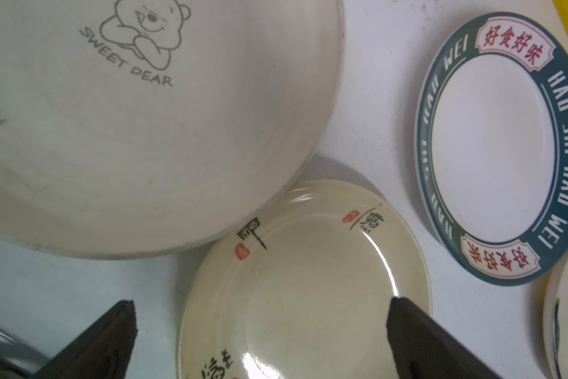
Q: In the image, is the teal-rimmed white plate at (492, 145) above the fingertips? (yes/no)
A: Yes.
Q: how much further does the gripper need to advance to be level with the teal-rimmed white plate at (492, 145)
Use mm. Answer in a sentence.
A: The along-axis distance from the fingertips to the teal-rimmed white plate at (492, 145) works out to 125 millimetres.
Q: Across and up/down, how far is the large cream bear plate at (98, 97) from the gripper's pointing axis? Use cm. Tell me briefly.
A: Go 7.9 centimetres to the left and 5.8 centimetres up.
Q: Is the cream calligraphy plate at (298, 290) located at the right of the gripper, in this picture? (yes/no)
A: yes
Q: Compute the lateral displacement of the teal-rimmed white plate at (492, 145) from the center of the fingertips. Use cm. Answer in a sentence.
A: To be in line with the teal-rimmed white plate at (492, 145), the fingertips should slide 18.1 centimetres to the right.
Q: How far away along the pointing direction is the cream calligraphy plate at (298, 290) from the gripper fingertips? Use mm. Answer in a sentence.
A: The forward offset of the cream calligraphy plate at (298, 290) from the gripper's fingertips along the approach axis is 45 millimetres.
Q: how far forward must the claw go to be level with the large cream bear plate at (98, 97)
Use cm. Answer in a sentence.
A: The forward distance from the fingertips along the approach axis to the large cream bear plate at (98, 97) is 6.8 centimetres.
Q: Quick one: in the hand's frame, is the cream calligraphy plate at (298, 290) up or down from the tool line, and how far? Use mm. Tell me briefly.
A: Move 43 millimetres down.
